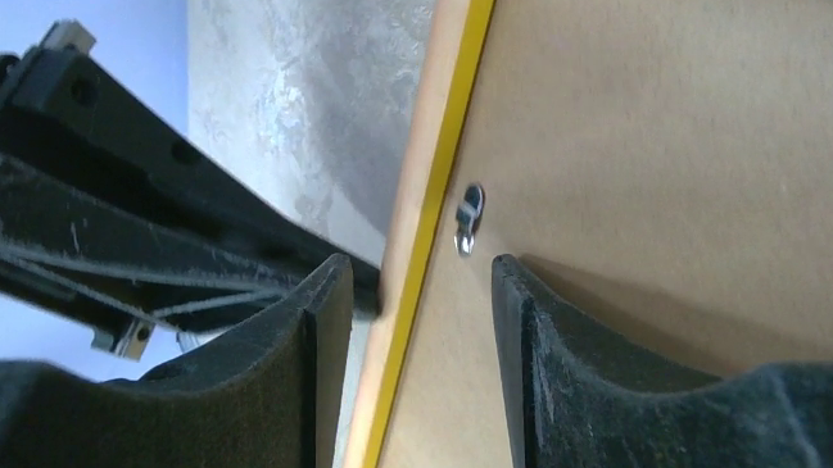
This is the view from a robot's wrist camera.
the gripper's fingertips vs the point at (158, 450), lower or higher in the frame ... higher
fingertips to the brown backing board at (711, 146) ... 8 cm
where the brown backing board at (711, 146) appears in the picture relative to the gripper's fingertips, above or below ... above
